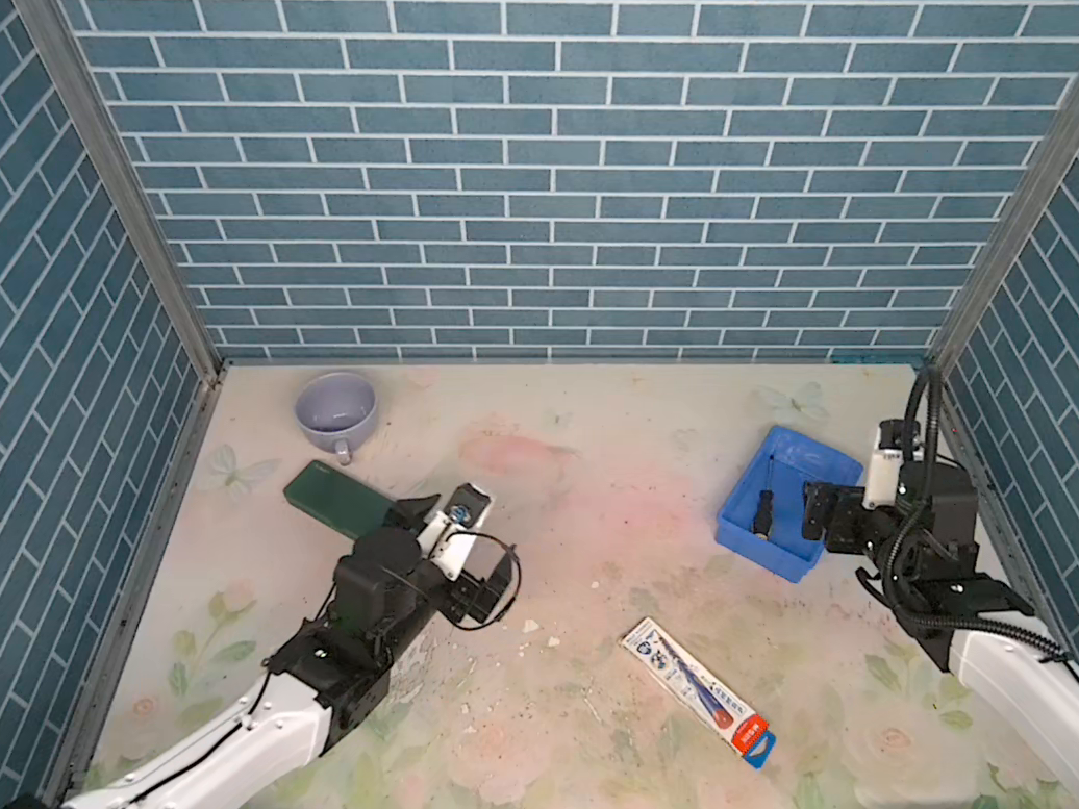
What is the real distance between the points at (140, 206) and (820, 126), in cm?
88.7
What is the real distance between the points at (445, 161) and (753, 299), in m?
0.505
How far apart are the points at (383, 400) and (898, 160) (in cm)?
79.6
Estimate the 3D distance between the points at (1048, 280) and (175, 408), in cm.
125.5
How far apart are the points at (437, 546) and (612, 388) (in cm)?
59.6
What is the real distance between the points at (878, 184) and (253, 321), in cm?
93.8
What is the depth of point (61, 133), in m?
0.900
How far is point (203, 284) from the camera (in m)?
1.158
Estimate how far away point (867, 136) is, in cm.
96.8
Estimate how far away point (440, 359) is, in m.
1.273
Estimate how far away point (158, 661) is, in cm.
92.5
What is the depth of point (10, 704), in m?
0.807
